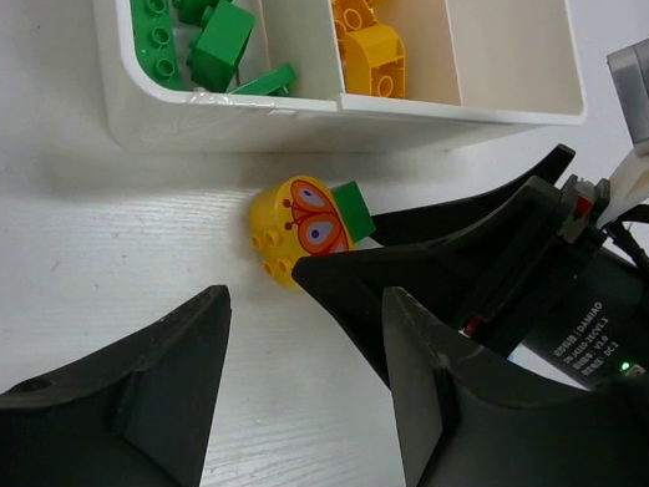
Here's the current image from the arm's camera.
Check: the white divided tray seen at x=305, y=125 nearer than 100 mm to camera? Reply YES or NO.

NO

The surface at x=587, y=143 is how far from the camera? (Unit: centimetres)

48.9 cm

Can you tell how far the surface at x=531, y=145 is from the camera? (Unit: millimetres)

431 mm

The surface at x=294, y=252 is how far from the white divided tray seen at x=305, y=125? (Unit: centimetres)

6.5 cm

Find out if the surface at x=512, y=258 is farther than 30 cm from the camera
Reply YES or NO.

NO

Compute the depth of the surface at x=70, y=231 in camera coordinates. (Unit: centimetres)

21.9 cm

